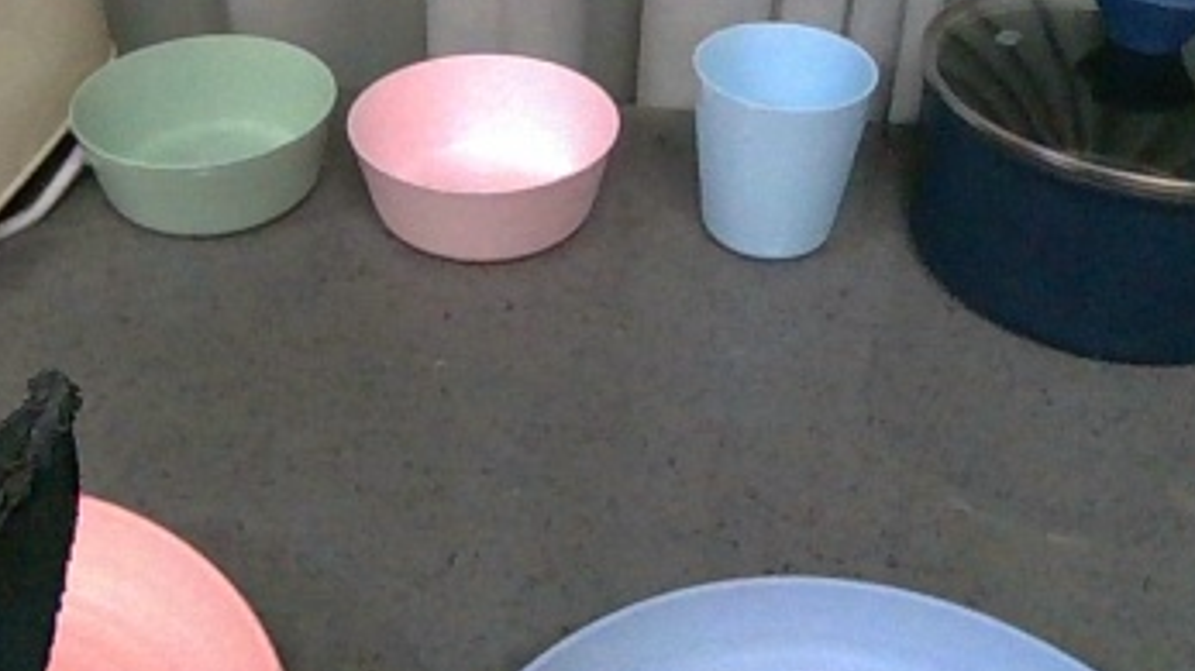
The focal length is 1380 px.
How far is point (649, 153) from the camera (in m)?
0.646
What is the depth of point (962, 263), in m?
0.547
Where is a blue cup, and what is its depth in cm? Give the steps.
Location: (766, 67)
Edge pixels: (785, 22), (785, 256)
Size in pixels = 256 − 22 = 234 px
True size ≈ 10.1 cm
Depth = focal length × true size / size in pixels = 1380 × 10.1 / 234 = 59.6 cm
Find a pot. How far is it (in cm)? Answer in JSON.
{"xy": [1138, 153], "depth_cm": 49.4}
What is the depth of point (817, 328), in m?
0.538
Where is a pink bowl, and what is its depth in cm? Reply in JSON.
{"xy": [480, 149], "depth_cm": 63.3}
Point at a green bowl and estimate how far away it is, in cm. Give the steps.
Location: (198, 132)
Edge pixels: (77, 135), (325, 135)
Size in pixels = 325 − 77 = 248 px
True size ≈ 10.8 cm
Depth = focal length × true size / size in pixels = 1380 × 10.8 / 248 = 60.1 cm
